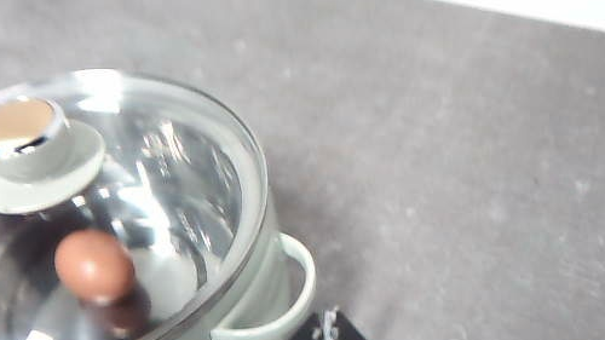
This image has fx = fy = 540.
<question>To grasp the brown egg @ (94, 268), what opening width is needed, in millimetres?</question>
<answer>Around 53 mm.</answer>
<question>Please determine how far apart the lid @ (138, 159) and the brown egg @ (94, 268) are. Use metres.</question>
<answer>Around 0.091 m.</answer>
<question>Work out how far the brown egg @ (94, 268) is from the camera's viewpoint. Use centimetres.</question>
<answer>Around 34.7 cm.</answer>
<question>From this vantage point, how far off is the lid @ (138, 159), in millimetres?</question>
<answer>Around 397 mm.</answer>
